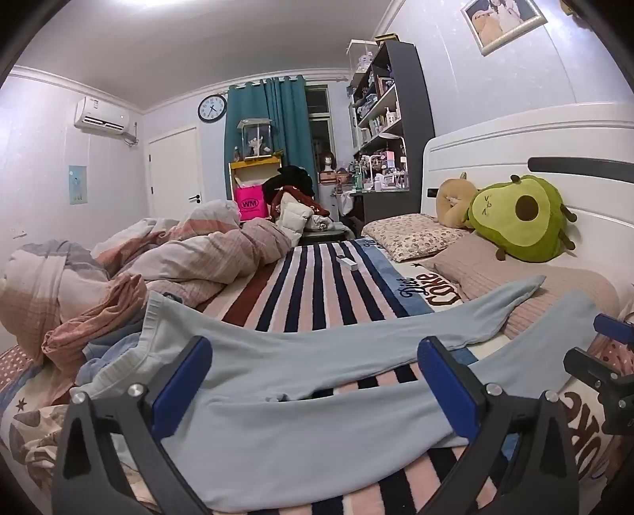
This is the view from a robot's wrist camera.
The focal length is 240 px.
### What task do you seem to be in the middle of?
Probably folding trousers on a bed

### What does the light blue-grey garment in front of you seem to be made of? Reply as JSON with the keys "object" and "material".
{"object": "light blue-grey garment", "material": "fabric"}

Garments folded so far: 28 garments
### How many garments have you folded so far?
28 garments

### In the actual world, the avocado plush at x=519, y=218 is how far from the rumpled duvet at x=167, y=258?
~1069mm.

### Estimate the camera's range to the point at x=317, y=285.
~807mm.

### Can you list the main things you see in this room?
I see a bed with pillows, bedding, plush toys and laid-out clothing, plus a bookshelf, curtains, a wall clock, a door and an air conditioner.

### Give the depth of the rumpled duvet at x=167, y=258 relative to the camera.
~635mm.

